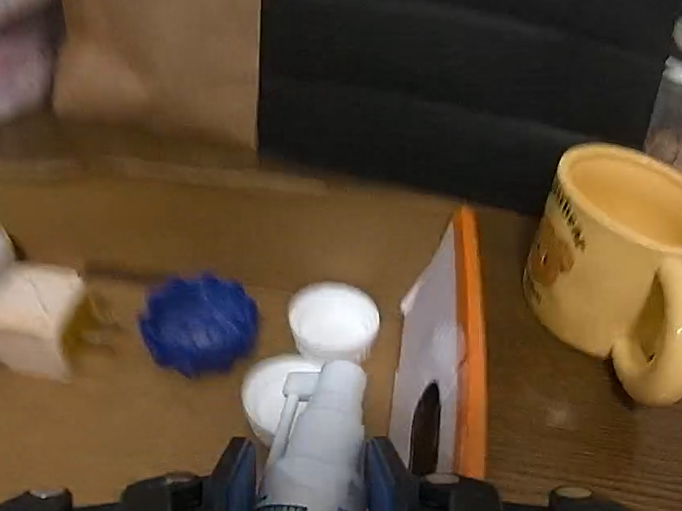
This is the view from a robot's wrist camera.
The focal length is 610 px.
If the image is cropped to the columns between its left edge and the yellow mug's center, is the blue cap at [197, 323]'s center inside the crop? -> yes
In this photo, which edge of the yellow mug faces toward the blue cap at [197, 323]: right or left? -> left
